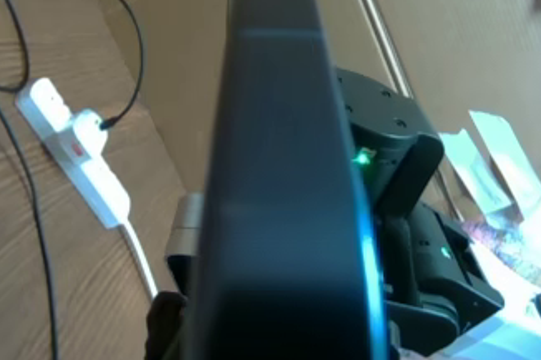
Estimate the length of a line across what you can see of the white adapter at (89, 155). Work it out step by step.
True size ≈ 20.0 cm
Edge pixels: (35, 81), (128, 208)
Size in the image = √((128 − 35)² + (208 − 81)²) = 157 px
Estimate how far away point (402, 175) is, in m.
0.26
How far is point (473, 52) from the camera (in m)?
0.91
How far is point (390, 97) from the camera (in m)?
0.27
